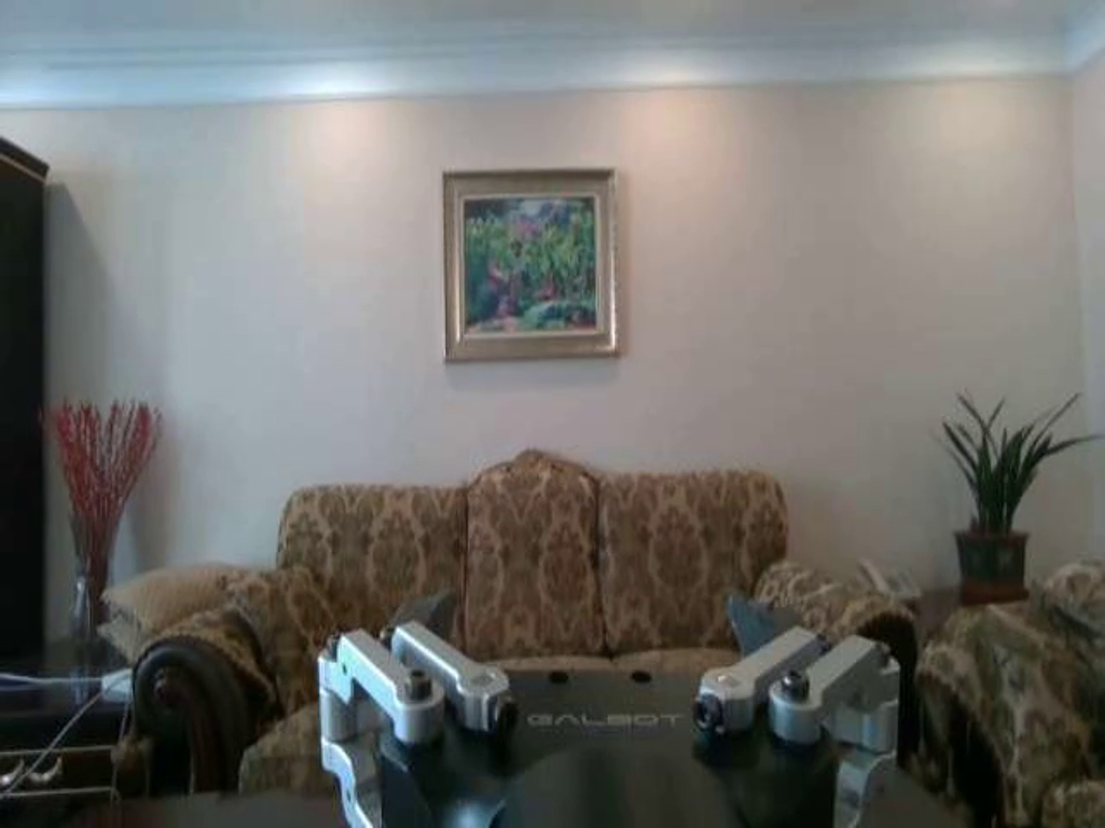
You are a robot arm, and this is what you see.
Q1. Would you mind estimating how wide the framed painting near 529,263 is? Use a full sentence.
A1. From the image, the width of the framed painting near 529,263 is estimated at 2.7 feet.

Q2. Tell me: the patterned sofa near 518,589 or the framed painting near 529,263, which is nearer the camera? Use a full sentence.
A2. Of the framed painting near 529,263 and the patterned sofa near 518,589, the one nearer the lens is the patterned sofa.

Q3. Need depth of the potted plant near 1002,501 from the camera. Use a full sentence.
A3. The estimated depth of the potted plant near 1002,501 from the camera is 7.9 feet.

